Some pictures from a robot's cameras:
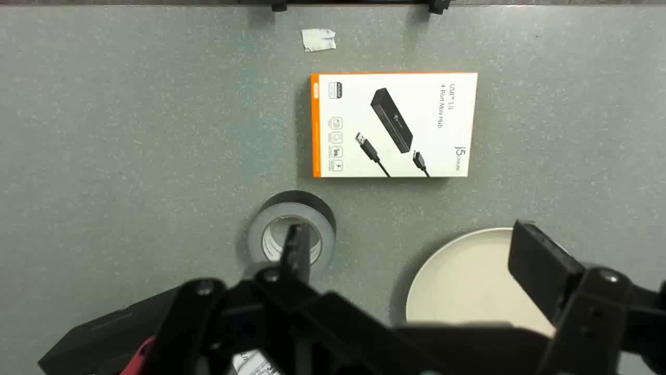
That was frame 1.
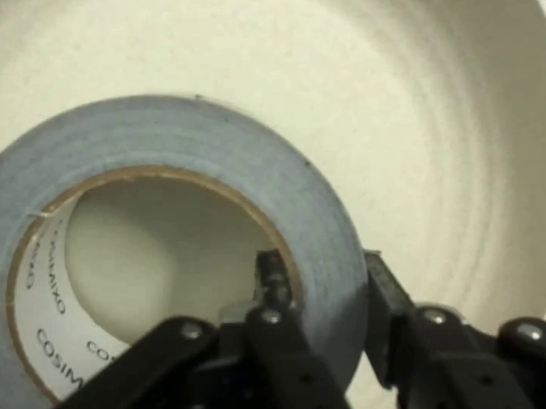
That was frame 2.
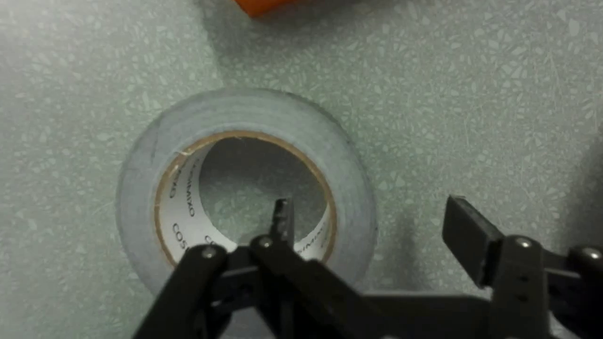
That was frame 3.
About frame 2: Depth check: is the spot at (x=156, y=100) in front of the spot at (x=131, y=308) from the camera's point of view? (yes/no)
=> yes
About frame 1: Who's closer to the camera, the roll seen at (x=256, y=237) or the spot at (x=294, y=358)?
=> the spot at (x=294, y=358)
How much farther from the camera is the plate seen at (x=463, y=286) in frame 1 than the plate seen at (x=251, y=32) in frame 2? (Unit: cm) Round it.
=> 38 centimetres
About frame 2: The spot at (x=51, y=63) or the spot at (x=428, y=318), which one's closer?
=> the spot at (x=428, y=318)
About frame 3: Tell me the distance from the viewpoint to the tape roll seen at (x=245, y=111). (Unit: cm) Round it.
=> 14 centimetres
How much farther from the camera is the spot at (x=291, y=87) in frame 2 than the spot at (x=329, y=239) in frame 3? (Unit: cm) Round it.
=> 5 centimetres
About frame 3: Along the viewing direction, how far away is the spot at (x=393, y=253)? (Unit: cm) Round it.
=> 21 centimetres
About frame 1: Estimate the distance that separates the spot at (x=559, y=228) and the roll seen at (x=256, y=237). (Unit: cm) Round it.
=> 43 centimetres
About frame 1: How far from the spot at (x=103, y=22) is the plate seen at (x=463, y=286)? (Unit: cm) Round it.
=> 60 centimetres
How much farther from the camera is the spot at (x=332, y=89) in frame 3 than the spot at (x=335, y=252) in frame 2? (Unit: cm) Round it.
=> 3 centimetres
